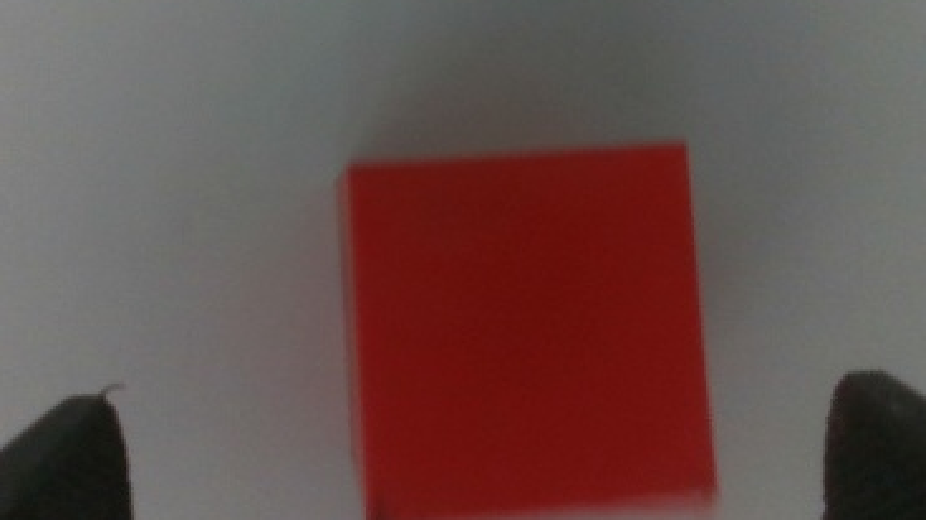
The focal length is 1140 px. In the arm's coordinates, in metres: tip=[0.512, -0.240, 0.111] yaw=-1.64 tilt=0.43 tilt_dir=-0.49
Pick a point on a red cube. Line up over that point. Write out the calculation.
Red cube: at (523, 339)
Where the gripper would land: (412, 399)
Offset right in the image ≈ 0.015 m
Offset up in the image ≈ 0.008 m
Image right, in the arm's axes = (cos(yaw), sin(yaw)) = (cos(-1.64), sin(-1.64)) = (-0.069, -0.998)
Image up, in the arm's axes = (-sin(yaw), cos(yaw)) = (0.998, -0.069)
Move = offset right × image right + offset up × image up = 0.015 × (-0.069, -0.998) + 0.008 × (0.998, -0.069) = (0.007, -0.016) m
New position = tip + move = (0.512, -0.240) + (0.007, -0.016) = (0.519, -0.256) m
Distance to move = √(0.007² + (-0.016)²) = 0.017 m
Lined up before the move (within 0.02 m)? 0.017 < 0.02, so yes
